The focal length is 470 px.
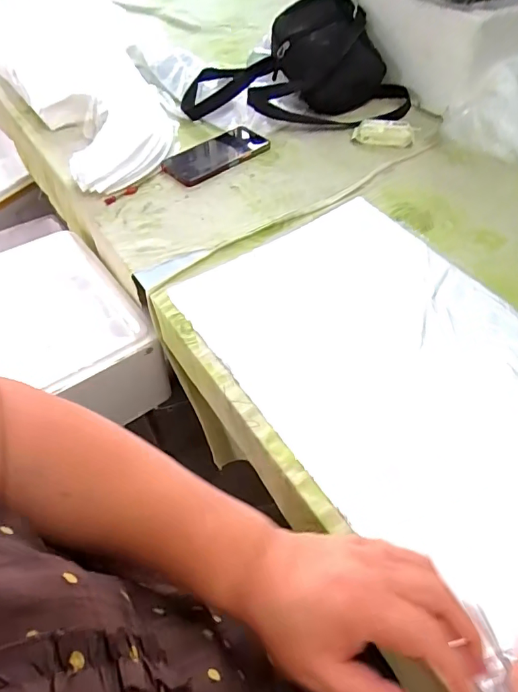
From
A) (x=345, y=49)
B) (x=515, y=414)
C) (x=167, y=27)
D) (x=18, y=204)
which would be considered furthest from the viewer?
(x=18, y=204)

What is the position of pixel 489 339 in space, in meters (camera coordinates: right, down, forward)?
(0.240, -0.007, 0.486)

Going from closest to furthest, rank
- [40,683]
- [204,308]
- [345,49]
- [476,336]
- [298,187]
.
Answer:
[40,683] → [476,336] → [204,308] → [298,187] → [345,49]

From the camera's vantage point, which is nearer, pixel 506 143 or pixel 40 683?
pixel 40 683

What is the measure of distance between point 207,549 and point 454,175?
62.2 centimetres

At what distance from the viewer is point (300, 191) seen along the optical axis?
67.2 centimetres

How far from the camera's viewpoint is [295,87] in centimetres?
78.3

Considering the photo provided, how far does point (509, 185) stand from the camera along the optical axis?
0.65m

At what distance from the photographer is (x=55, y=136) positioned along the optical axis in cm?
84.8

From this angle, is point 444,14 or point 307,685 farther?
point 444,14

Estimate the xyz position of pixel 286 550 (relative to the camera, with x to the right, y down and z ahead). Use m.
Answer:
(0.018, 0.133, 0.302)

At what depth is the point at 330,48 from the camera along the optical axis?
78.3 cm

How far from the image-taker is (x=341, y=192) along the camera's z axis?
0.66m

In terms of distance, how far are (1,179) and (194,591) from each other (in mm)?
1671

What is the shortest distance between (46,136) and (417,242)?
0.67 m

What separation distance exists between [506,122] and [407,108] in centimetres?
15.7

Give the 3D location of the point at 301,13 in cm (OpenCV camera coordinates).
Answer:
(6.8, -53.3, 76.2)

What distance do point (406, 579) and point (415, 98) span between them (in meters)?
0.79

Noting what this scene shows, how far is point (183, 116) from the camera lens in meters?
0.83

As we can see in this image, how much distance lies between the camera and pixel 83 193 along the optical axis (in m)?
0.70

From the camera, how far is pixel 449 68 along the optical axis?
73.9 centimetres

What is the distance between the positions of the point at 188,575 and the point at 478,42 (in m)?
0.80

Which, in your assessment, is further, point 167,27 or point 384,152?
point 167,27
